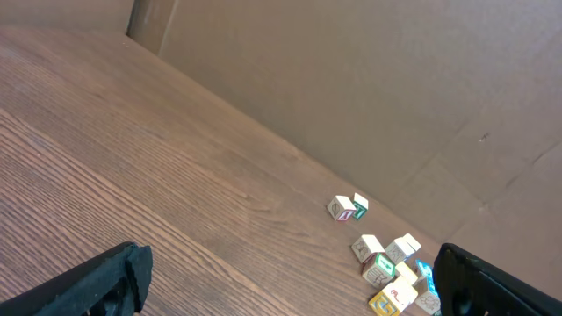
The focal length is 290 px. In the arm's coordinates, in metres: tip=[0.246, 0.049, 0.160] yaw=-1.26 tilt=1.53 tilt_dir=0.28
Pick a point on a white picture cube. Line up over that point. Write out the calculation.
White picture cube: pixel (367, 246)
Spot straight below the gripper: below the picture
Error right in the picture ≈ 0.226 m
Error up in the picture ≈ 0.232 m
Picture right, in the arm's axes = (cos(yaw), sin(yaw)) = (cos(-1.26), sin(-1.26)) = (0.306, -0.952)
Picture up, in the arm's axes = (-sin(yaw), cos(yaw)) = (0.952, 0.306)
Move = error right × picture right + error up × picture up = 0.226 × (0.306, -0.952) + 0.232 × (0.952, 0.306) = (0.290, -0.144) m
Goal = tip + move = (0.246, 0.049) + (0.290, -0.144) = (0.536, -0.095) m
Length of the move = √(0.290² + (-0.144)²) = 0.324 m
Lined up before moving (within 0.02 m)? 0.324 ≥ 0.02, so no
